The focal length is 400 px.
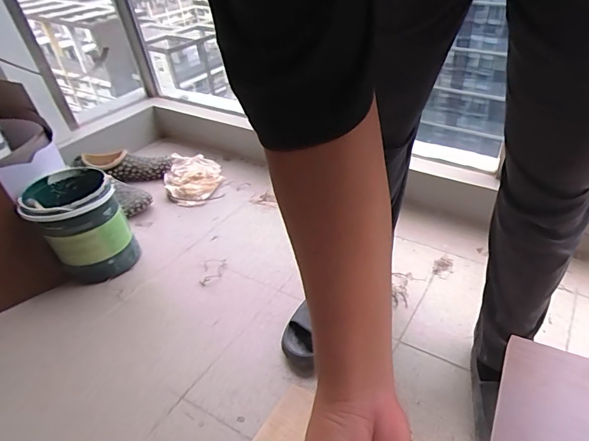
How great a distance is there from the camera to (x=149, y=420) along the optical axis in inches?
28.61

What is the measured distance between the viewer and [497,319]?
0.609 meters

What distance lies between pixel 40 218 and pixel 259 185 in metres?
0.533

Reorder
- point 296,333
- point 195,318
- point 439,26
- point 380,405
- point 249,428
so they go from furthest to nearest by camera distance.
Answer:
point 195,318
point 296,333
point 249,428
point 439,26
point 380,405

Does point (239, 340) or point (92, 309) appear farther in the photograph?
point (92, 309)

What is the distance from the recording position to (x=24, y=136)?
3.521 ft

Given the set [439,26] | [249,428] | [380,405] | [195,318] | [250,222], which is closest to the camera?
[380,405]

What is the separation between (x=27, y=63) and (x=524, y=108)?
117.0 centimetres

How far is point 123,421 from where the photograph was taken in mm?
729

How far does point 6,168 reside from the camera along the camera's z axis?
895 mm

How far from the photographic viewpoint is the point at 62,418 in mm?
756

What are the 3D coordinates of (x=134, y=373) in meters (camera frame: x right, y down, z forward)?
(-0.300, 0.296, 0.806)

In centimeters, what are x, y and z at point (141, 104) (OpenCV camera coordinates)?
(-48.9, -37.5, 143.9)

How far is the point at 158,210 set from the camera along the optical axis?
1.190 meters

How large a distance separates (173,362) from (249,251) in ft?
1.037

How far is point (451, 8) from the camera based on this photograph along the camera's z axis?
1.616 feet

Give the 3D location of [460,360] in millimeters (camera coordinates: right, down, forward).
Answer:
(323, 272, 730)

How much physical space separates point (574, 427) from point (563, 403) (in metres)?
0.021

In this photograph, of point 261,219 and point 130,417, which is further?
point 261,219

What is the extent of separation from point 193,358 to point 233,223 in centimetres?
41.1

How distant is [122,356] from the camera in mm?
840

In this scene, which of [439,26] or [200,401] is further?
[200,401]

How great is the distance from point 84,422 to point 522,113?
0.849 m
